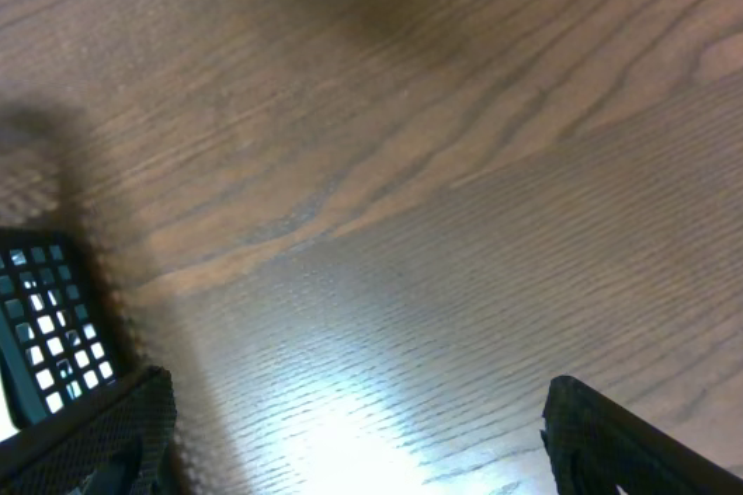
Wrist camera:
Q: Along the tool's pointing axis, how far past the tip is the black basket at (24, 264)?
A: 131mm
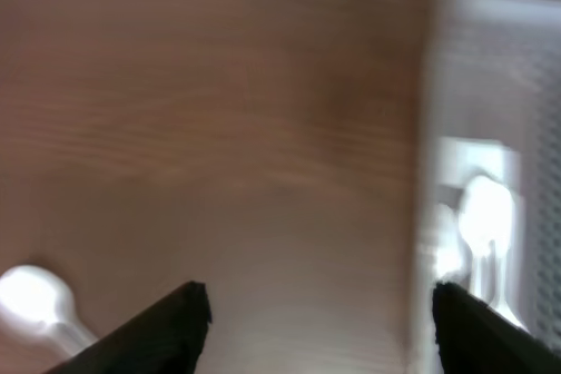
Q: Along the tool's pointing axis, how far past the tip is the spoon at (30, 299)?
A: 164mm
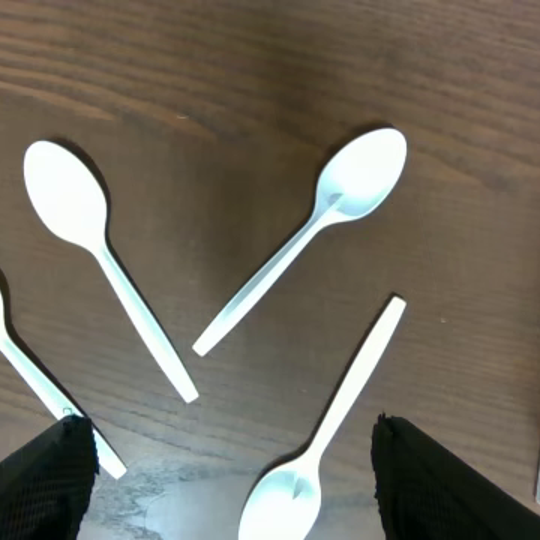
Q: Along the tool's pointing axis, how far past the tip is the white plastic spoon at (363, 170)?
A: 203mm
